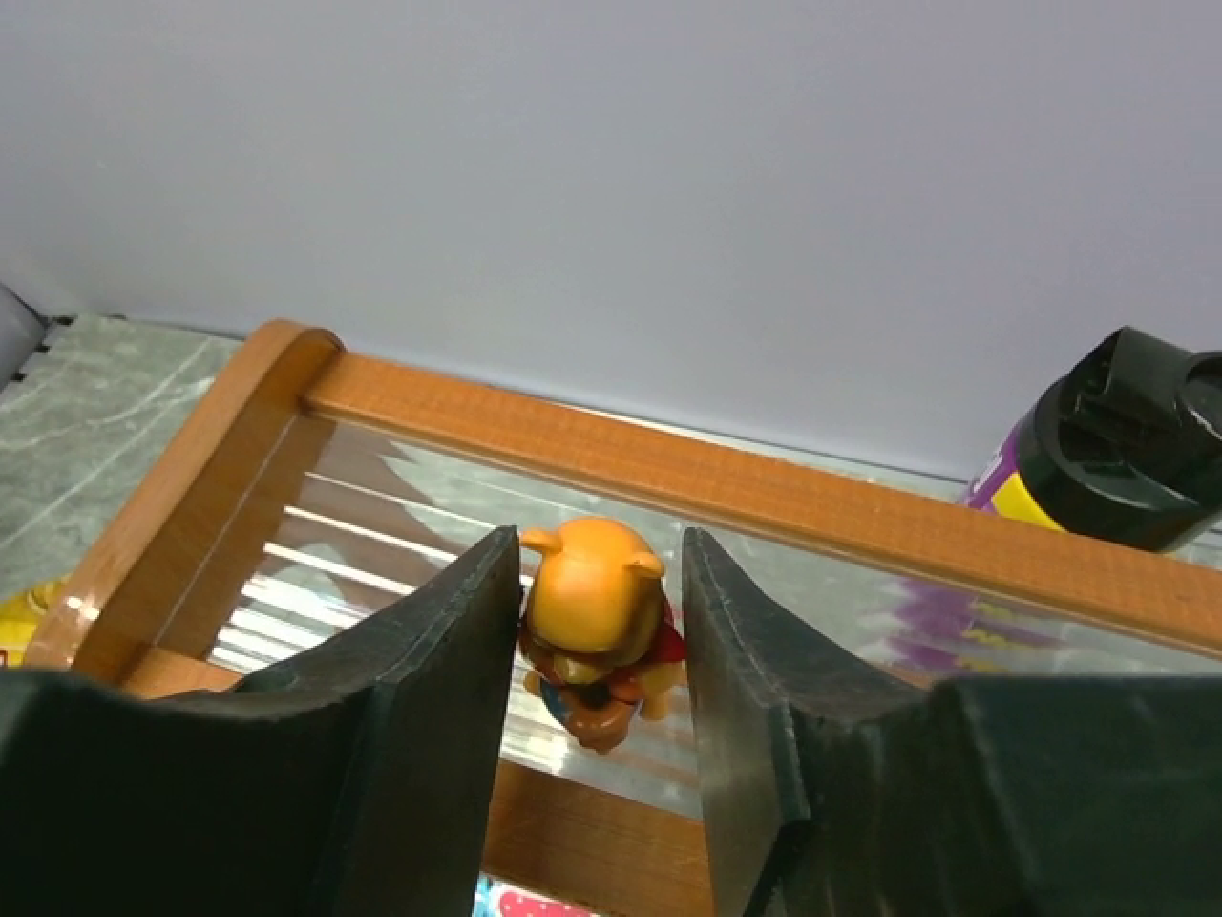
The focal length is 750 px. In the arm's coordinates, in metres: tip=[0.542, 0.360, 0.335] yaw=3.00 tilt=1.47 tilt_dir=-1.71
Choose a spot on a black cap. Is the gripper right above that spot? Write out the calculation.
Black cap: at (1121, 440)
Going straight down, the gripper lands at: (599, 547)
Error right in the picture ≈ 0.156 m
Error up in the picture ≈ 0.064 m
Picture right, in the arm's axes = (cos(yaw), sin(yaw)) = (cos(3.00), sin(3.00)) = (-0.990, 0.141)
Picture up, in the arm's axes = (-sin(yaw), cos(yaw)) = (-0.141, -0.990)
Move = error right · picture right + error up · picture up = 0.156 · (-0.990, 0.141) + 0.064 · (-0.141, -0.990) = (-0.163, -0.041) m
Goal = tip + move = (0.542, 0.360) + (-0.163, -0.041) = (0.379, 0.319) m
Length of the move = √((-0.163)² + (-0.041)²) = 0.168 m
Lined up (within 0.02 m)? 0.168 ≥ 0.02, so no
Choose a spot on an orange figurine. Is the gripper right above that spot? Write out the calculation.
Orange figurine: at (600, 640)
Going straight down, the gripper lands at: (599, 547)
Error right in the picture ≈ 0.002 m
Error up in the picture ≈ -0.025 m
Picture right, in the arm's axes = (cos(yaw), sin(yaw)) = (cos(3.00), sin(3.00)) = (-0.990, 0.141)
Picture up, in the arm's axes = (-sin(yaw), cos(yaw)) = (-0.141, -0.990)
Move = error right · picture right + error up · picture up = 0.002 · (-0.990, 0.141) + (-0.025) · (-0.141, -0.990) = (0.002, 0.025) m
Goal = tip + move = (0.542, 0.360) + (0.002, 0.025) = (0.544, 0.385) m
Length of the move = √(0.002² + 0.025²) = 0.025 m
Lined up (within 0.02 m)? 0.025 ≥ 0.02, so no
